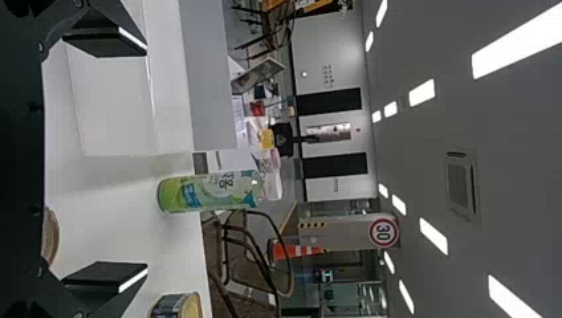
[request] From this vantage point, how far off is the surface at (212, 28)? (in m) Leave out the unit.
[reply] 0.544
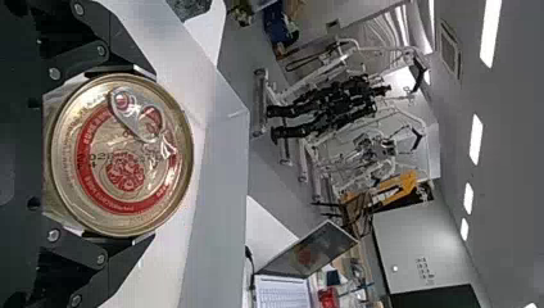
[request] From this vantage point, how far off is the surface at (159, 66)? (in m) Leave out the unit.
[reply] 0.375
